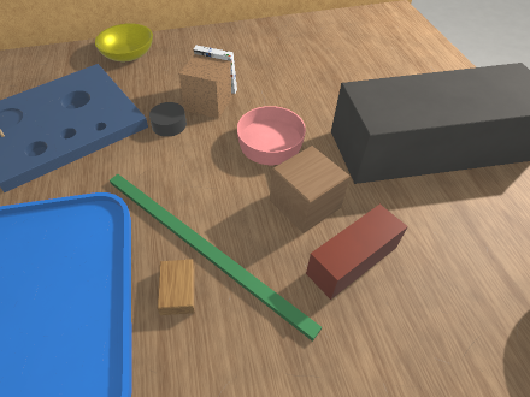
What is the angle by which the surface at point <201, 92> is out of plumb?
0°
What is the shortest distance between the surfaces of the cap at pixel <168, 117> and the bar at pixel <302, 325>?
8.7 centimeters
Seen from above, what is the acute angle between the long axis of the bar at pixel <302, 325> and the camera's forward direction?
55°
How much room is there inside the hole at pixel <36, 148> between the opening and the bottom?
1.1 centimeters
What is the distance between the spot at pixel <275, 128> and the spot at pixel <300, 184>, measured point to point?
15.4 centimeters
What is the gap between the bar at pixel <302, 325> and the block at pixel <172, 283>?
1.5 centimeters
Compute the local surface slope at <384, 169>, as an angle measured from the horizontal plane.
90°
